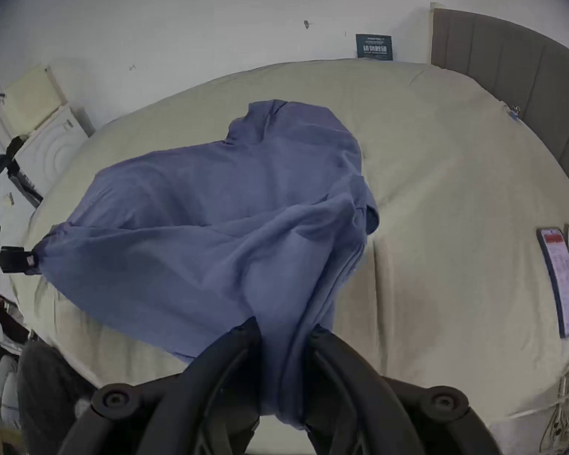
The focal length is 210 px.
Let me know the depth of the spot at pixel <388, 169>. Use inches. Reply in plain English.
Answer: Approximately 9.5 inches.
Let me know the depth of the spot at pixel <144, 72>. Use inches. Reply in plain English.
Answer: Approximately 31.1 inches.
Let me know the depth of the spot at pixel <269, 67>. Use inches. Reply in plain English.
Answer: Approximately 29.8 inches.
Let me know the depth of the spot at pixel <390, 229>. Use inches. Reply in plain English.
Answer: Approximately 7.8 inches.
